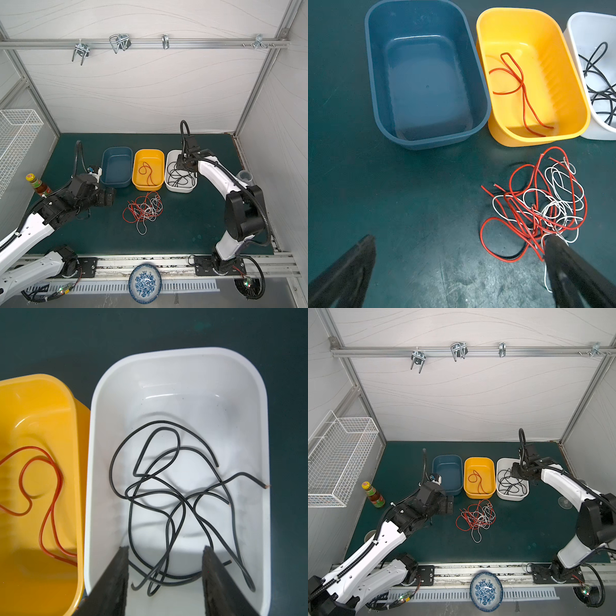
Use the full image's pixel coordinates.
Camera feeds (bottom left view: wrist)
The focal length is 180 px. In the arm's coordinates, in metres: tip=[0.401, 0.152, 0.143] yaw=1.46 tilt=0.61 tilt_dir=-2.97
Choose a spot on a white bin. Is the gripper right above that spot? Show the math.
White bin: at (176, 352)
Spot straight below the gripper: (180, 514)
Gap right in the picture ≈ 0.001 m
Gap up in the picture ≈ 0.159 m
Picture right, in the arm's axes = (cos(yaw), sin(yaw)) = (cos(1.46), sin(1.46)) = (0.111, 0.994)
Picture up, in the arm's axes = (-sin(yaw), cos(yaw)) = (-0.994, 0.111)
Move = gap right × picture right + gap up × picture up = 0.001 × (0.111, 0.994) + 0.159 × (-0.994, 0.111) = (-0.158, 0.019) m
Target = tip + move = (0.401, 0.152) + (-0.158, 0.019) = (0.243, 0.171) m
Length of the move = √((-0.158)² + 0.019²) = 0.159 m
Lined up (within 0.02 m)? 0.159 ≥ 0.02, so no
